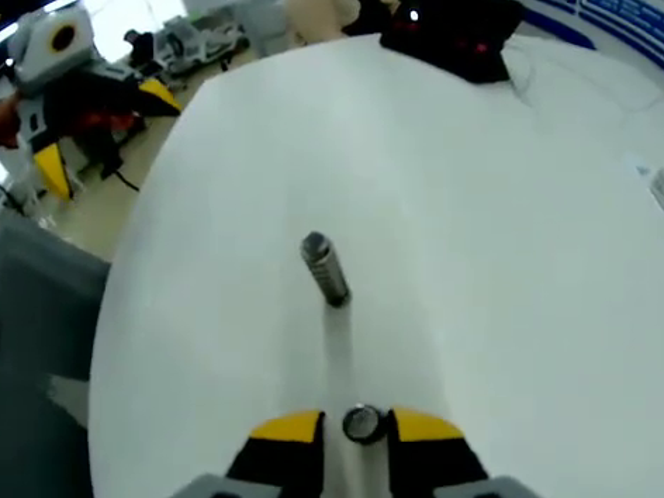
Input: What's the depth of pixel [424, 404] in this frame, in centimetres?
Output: 13.3 cm.
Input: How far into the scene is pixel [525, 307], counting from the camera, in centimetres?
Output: I'd estimate 14.7 cm.
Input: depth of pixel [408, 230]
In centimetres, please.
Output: I'd say 19.6 cm.
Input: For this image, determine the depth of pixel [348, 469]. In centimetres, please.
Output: It's 12.1 cm away.
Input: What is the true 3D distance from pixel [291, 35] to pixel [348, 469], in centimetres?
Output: Close to 104.7 cm.
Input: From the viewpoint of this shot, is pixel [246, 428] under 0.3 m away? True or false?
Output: true
